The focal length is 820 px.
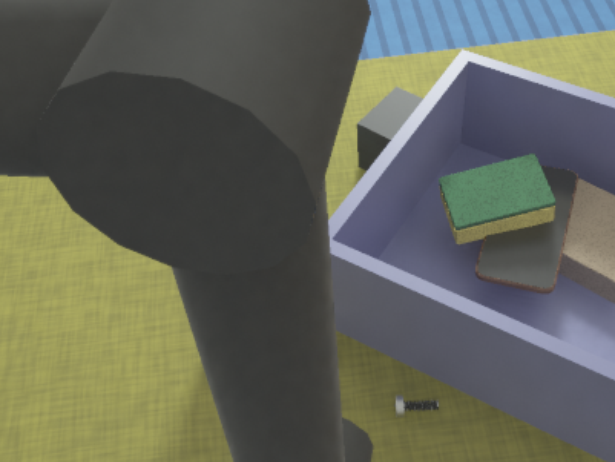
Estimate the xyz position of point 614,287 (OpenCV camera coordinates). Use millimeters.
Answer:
(290, 54, 770)

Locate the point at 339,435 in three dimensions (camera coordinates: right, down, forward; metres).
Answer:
(0.018, 0.114, 0.458)

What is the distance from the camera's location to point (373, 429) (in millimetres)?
723

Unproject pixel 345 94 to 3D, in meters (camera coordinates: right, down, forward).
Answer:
(0.012, -0.044, 0.268)

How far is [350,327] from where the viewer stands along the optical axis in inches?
30.42

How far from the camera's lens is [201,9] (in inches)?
9.16

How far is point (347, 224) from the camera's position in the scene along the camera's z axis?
73.0 cm

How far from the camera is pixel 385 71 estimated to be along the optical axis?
1.036 m

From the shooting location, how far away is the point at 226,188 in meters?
0.244

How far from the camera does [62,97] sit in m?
0.229

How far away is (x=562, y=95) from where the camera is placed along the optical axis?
81.6 centimetres

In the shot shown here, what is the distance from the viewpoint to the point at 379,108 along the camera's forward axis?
2.933 ft
